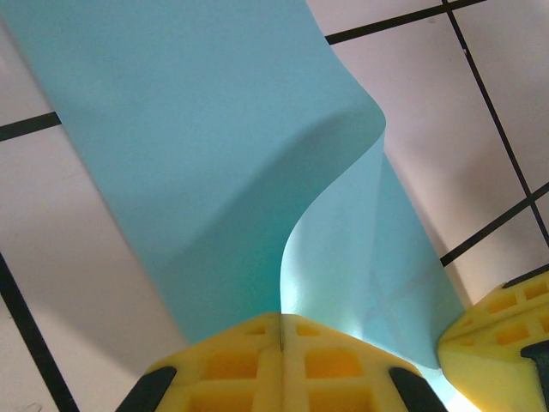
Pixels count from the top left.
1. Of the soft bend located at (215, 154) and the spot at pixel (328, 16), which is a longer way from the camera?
the spot at pixel (328, 16)
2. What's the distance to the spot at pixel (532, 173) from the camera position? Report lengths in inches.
6.5 inches
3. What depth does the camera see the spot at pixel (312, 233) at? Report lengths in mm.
97 millimetres
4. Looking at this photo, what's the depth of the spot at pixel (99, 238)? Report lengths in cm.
9.6 centimetres
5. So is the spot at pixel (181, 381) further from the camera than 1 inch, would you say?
yes
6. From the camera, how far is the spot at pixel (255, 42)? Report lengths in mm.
121 millimetres
